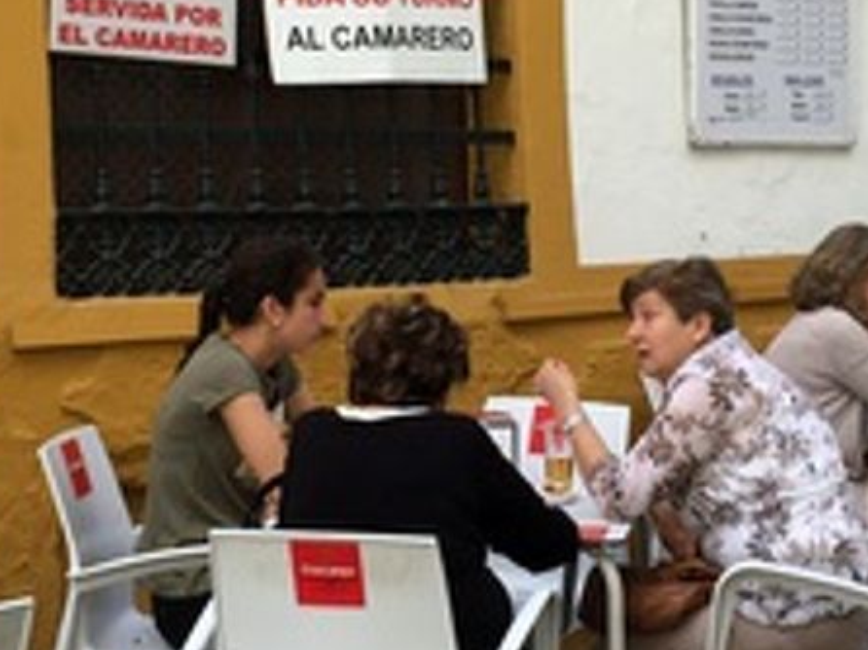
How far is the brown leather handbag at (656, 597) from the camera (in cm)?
383.4
